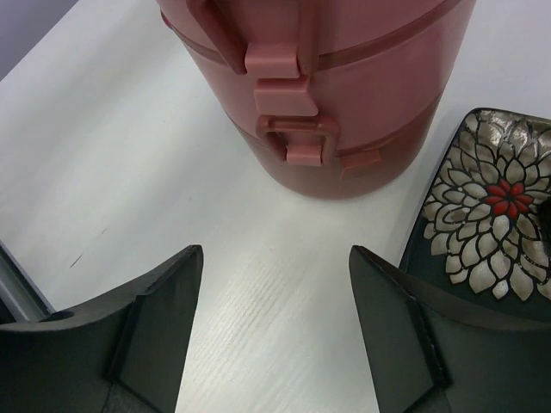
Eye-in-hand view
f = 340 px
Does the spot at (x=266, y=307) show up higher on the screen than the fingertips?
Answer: No.
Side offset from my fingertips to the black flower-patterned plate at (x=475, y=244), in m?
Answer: From here, 0.136 m to the right.
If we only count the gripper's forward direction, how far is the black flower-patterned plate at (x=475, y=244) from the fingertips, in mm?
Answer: About 47 mm along the axis.
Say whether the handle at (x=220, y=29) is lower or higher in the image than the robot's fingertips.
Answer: The handle at (x=220, y=29) is higher in the image.
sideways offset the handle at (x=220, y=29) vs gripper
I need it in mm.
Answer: That's 17 mm to the left.
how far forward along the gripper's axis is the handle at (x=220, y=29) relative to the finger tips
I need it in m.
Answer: 0.034 m in the pointing direction.
